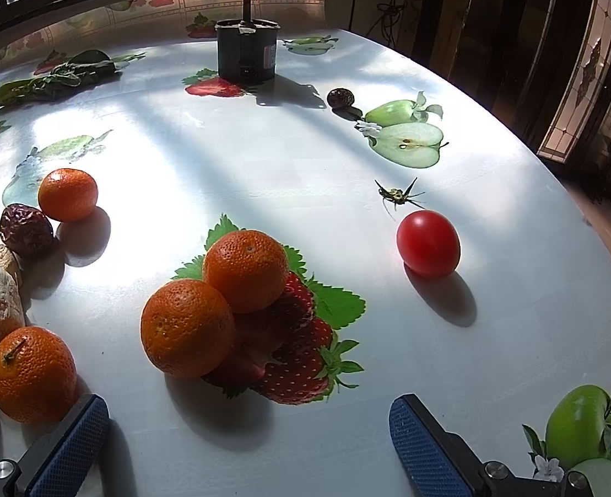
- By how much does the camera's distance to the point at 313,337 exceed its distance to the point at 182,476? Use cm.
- 4.2cm
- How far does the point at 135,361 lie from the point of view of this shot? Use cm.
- 10.9cm
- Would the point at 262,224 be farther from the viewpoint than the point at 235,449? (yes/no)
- yes
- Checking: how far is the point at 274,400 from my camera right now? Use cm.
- 10.8cm
